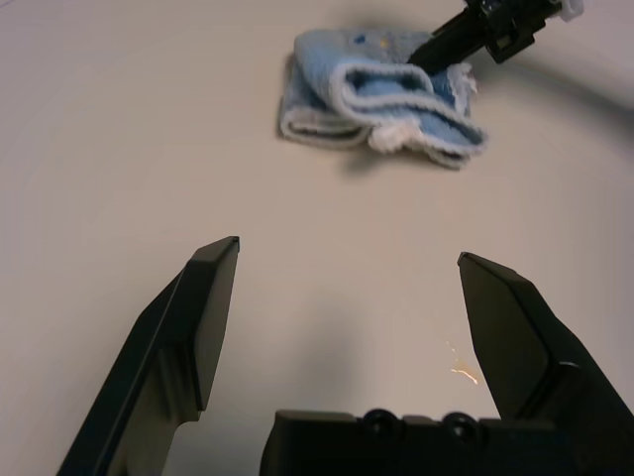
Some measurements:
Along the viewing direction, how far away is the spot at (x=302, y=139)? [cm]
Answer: 28.1
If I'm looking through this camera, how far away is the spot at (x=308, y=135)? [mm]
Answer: 280
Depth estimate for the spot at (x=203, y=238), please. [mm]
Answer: 237
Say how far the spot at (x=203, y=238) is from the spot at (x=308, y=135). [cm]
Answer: 10.6
